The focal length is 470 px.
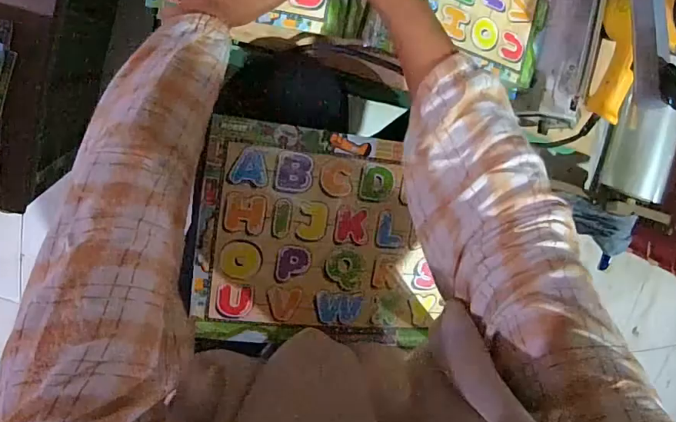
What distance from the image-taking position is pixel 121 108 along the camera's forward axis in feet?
0.938

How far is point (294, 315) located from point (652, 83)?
1.358 ft

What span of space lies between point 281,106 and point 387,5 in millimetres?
176

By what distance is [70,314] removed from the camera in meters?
0.195

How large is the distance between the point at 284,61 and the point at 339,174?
0.150 m

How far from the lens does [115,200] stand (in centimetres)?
24.5

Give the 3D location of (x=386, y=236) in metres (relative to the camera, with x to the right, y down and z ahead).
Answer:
(0.046, 0.025, 0.454)

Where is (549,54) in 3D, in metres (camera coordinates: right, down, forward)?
(0.255, -0.180, 0.503)

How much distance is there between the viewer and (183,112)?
0.308 meters

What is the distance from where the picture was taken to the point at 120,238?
234 mm

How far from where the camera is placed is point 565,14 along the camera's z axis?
48.6 centimetres

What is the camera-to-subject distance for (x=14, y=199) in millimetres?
452

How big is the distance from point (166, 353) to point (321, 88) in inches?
13.47

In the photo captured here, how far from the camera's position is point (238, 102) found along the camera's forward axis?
1.602 ft

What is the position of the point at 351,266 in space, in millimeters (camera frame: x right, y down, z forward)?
(13, 53, 449)

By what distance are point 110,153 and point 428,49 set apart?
249mm

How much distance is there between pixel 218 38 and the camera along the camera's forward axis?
1.191 feet
